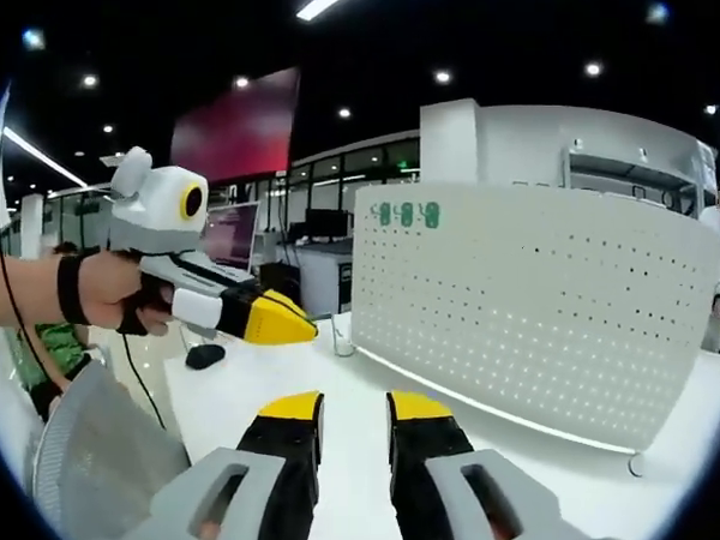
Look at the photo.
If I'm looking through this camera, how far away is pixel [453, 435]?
It's 6.9 cm away.
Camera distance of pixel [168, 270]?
Depth: 12.9 cm.
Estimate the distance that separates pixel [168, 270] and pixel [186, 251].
That's roughly 5.1 cm.
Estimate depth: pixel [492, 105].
Approximately 220.5 cm.
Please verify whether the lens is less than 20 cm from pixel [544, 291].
no
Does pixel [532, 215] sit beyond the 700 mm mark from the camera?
no
